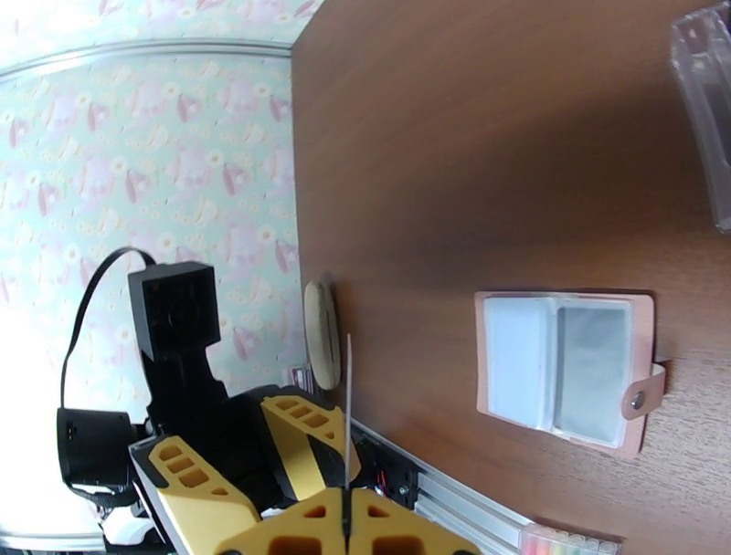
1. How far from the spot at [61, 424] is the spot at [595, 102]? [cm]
43.0
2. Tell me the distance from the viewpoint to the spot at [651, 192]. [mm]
166
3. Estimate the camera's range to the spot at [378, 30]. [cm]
38.7
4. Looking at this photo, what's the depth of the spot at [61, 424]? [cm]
20.1
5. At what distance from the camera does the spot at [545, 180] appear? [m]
0.238
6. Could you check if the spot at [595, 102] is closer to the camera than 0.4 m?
yep
